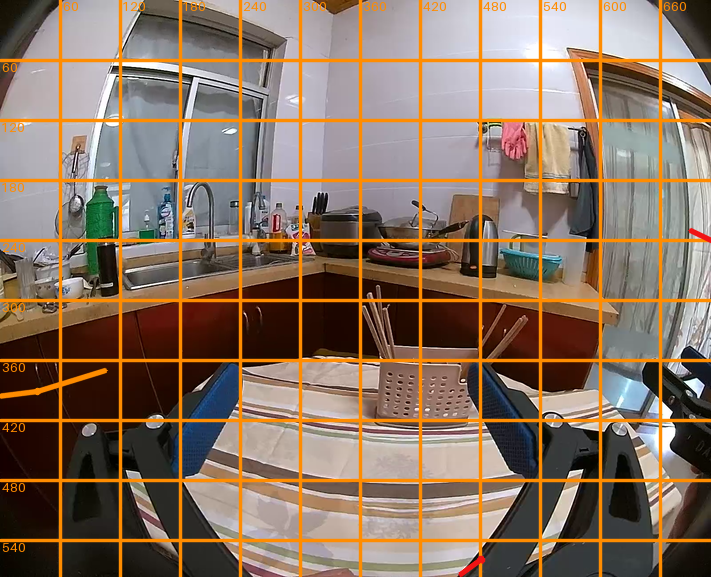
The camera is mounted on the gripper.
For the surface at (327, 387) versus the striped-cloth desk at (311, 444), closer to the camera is the striped-cloth desk at (311, 444).
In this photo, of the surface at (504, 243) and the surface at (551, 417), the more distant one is the surface at (504, 243).
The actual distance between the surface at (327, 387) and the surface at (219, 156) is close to 149.1 cm.
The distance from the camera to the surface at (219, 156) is 137.5 cm.
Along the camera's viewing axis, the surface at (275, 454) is 37.8 cm out.
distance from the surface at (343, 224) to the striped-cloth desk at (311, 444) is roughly 100.0 cm
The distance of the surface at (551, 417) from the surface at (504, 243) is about 118.3 cm.
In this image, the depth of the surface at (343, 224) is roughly 124.1 cm.
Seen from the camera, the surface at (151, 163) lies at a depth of 103.5 cm.
